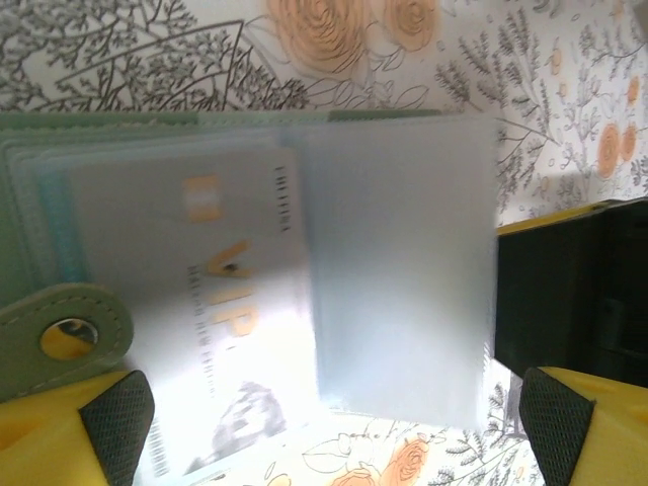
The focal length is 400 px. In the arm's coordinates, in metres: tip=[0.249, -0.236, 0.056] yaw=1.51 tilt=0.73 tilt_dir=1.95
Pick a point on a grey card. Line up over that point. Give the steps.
Grey card: at (224, 294)
Spot straight below the gripper: (267, 345)
Error right in the picture ≈ -0.013 m
Error up in the picture ≈ 0.019 m
Picture right, in the arm's axes = (cos(yaw), sin(yaw)) = (cos(1.51), sin(1.51)) = (0.061, 0.998)
Picture up, in the arm's axes = (-sin(yaw), cos(yaw)) = (-0.998, 0.061)
Move = error right × picture right + error up × picture up = -0.013 × (0.061, 0.998) + 0.019 × (-0.998, 0.061) = (-0.020, -0.012) m
Goal = tip + move = (0.249, -0.236) + (-0.020, -0.012) = (0.229, -0.248) m
Length of the move = √((-0.020)² + (-0.012)²) = 0.023 m
Lined up before the move (within 0.02 m)? 0.023 ≥ 0.02, so no
